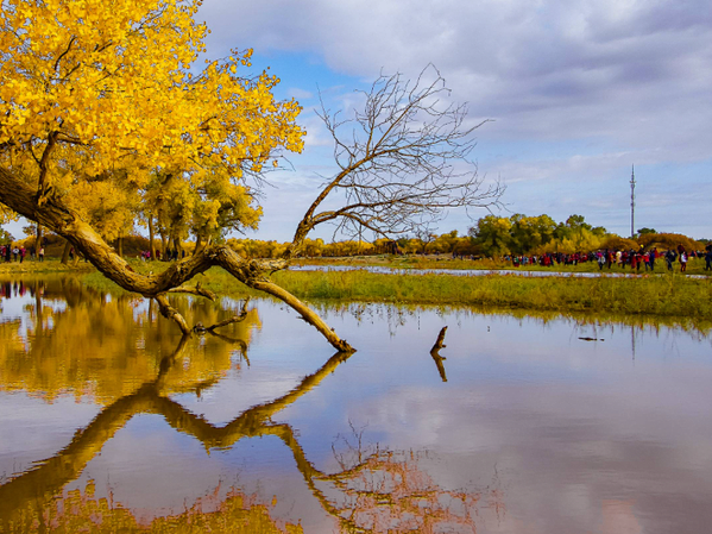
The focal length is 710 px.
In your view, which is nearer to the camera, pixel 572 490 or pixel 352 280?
pixel 572 490

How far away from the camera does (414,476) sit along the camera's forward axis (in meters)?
6.87

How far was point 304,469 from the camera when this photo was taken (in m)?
6.98

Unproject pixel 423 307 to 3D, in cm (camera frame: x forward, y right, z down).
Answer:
(2355, 212, 128)

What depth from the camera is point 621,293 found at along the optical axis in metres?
22.9

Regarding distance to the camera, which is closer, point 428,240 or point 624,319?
point 428,240

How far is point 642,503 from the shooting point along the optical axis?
6389 millimetres

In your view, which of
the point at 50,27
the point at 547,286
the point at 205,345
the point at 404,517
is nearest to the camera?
the point at 404,517

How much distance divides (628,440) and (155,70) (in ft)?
32.3

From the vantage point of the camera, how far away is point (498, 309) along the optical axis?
23002 millimetres

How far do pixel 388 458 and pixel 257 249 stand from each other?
5583 centimetres

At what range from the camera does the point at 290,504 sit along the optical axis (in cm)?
605

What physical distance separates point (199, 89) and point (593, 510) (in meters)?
10.5

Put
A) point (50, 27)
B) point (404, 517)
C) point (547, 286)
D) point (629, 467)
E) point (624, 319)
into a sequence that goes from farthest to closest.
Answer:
1. point (547, 286)
2. point (624, 319)
3. point (50, 27)
4. point (629, 467)
5. point (404, 517)

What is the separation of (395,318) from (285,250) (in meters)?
6.77

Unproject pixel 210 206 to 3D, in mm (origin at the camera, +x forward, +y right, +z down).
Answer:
(52325, -10916, -4561)

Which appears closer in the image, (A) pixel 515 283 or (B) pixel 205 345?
(B) pixel 205 345

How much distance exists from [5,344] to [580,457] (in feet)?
36.4

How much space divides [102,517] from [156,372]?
20.1 ft

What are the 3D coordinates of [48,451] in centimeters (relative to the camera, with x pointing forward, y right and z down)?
(702, -312, 187)

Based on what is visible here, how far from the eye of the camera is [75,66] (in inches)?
477

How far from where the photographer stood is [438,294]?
2582 centimetres

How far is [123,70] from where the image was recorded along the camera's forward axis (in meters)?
12.5
